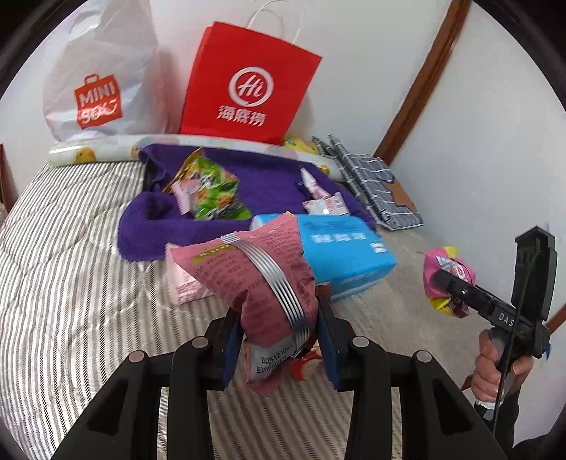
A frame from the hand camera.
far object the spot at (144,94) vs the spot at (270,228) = spot at (144,94)
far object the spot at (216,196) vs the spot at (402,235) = spot at (402,235)
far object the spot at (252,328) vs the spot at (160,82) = spot at (160,82)
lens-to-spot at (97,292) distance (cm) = 13.5
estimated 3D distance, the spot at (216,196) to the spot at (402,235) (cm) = 41.9
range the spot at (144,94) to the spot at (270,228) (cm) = 34.3
